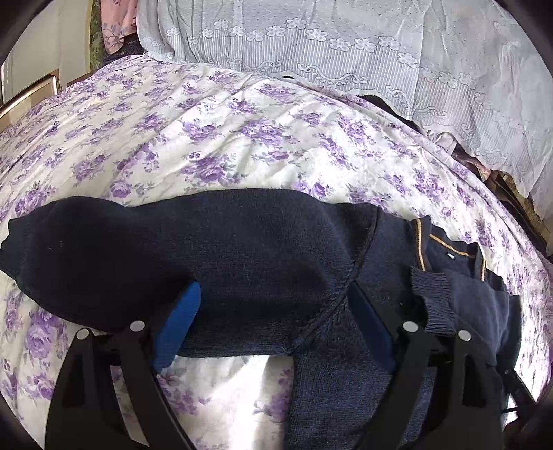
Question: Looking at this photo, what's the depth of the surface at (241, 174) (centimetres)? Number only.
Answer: 18.2

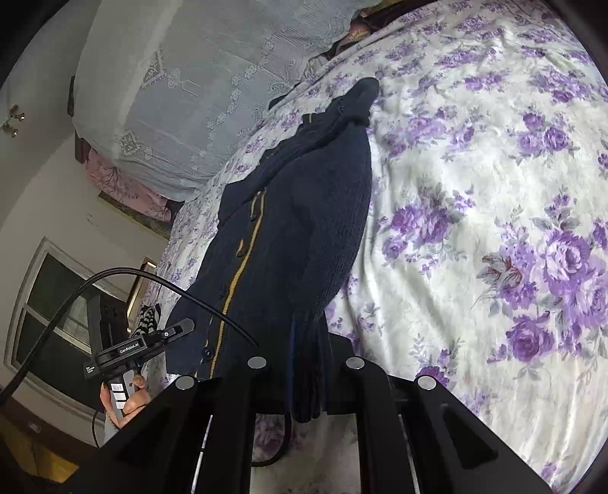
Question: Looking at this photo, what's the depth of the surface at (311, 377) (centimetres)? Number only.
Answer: 10.1

